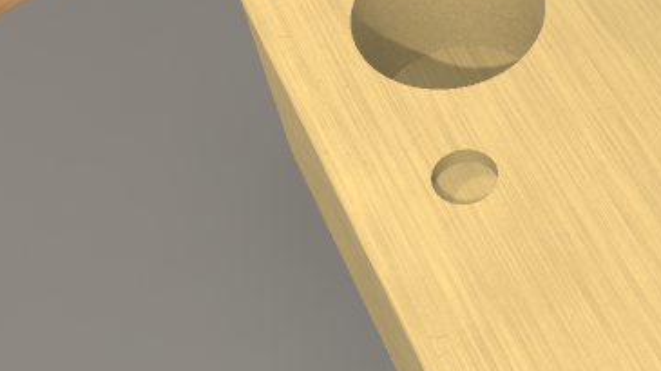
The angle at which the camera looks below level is 54 degrees.
